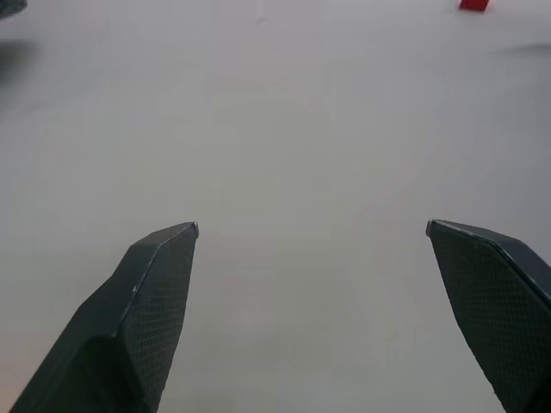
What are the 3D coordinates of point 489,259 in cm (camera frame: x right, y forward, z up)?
(4.7, 7.3, -1.1)

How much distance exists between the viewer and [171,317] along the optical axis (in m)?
0.08

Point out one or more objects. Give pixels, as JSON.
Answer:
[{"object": "red cube", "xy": [473, 4]}]

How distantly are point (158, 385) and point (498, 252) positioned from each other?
0.249 ft

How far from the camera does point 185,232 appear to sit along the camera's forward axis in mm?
90

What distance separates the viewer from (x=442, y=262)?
3.69 inches

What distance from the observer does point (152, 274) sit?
0.222 ft

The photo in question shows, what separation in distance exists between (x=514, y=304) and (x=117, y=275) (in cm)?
7.8

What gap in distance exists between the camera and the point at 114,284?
0.209 feet

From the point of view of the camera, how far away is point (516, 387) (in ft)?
0.21

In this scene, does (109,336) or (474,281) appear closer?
(109,336)

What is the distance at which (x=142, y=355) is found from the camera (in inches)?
2.46

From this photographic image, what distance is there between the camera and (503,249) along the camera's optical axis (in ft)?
0.23

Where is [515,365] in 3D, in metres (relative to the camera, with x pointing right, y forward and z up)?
(0.047, 0.065, -0.031)

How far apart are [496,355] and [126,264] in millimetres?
79
